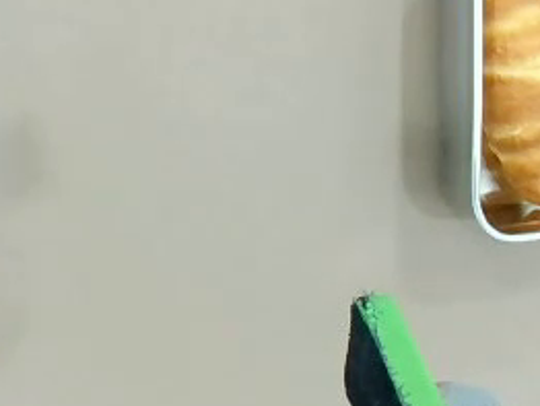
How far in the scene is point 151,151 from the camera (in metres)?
0.39

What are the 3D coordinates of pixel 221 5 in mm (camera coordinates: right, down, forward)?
(-24, -102, 377)

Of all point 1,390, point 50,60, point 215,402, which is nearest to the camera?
point 50,60

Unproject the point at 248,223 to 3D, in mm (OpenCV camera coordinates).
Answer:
(-12, 11, 409)

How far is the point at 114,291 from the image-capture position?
396 mm

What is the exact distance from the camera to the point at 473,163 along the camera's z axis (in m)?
0.40

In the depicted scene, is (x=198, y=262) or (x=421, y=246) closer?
(x=198, y=262)

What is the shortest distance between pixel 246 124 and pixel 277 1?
0.07m

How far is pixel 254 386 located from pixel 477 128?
0.635 feet

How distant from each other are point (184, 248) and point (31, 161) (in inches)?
3.71

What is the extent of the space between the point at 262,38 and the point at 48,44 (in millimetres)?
112

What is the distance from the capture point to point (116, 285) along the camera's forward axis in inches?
15.59

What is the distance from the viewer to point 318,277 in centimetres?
42.9

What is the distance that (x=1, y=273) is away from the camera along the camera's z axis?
0.38 m

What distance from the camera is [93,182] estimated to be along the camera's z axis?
0.38m

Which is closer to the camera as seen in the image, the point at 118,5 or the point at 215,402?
the point at 118,5

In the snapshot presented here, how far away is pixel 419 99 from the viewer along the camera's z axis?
0.42 metres

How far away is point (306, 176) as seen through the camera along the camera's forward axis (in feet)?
1.35

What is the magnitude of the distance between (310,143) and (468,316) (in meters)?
0.16

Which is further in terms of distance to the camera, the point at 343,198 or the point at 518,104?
the point at 343,198

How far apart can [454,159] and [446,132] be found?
0.02 m

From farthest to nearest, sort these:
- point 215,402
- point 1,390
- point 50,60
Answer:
point 215,402 > point 1,390 > point 50,60

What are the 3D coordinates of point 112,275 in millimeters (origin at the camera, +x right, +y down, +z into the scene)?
(-84, 40, 394)
